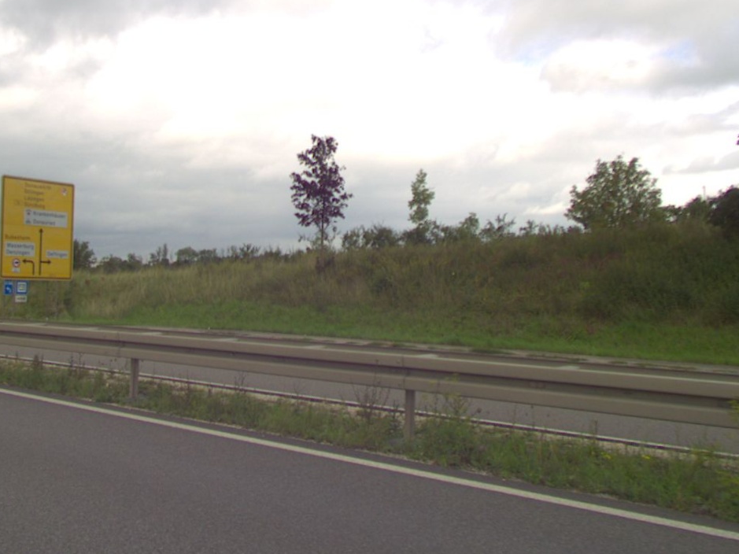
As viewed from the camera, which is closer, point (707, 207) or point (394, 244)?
point (707, 207)

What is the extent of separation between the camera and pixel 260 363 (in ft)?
26.1

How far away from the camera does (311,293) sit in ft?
102

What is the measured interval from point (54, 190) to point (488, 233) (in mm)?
19096

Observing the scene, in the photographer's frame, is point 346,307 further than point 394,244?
No

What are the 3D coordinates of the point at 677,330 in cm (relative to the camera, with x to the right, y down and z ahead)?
(834, 139, 2311)

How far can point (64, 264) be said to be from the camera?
112ft

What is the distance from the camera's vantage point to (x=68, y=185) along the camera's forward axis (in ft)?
111

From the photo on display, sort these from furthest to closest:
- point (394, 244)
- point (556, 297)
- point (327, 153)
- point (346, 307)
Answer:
1. point (394, 244)
2. point (327, 153)
3. point (346, 307)
4. point (556, 297)

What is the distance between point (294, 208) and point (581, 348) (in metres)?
14.0

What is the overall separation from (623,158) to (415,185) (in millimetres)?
8739

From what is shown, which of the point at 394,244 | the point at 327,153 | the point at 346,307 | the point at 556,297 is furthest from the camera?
the point at 394,244

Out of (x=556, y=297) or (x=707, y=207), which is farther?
(x=707, y=207)

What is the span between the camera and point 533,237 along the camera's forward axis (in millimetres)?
30400

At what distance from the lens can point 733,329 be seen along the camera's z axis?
22.5m

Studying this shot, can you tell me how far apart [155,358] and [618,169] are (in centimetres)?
2747

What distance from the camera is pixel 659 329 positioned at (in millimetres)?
23398

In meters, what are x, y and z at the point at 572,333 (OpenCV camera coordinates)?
(5.88, 1.60, 24.28)

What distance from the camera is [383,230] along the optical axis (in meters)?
37.8

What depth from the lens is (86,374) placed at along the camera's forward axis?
11460mm

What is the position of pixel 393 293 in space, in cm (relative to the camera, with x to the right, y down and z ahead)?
(77, 57, 2884)

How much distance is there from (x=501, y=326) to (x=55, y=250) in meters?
19.9

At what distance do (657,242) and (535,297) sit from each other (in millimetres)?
4134
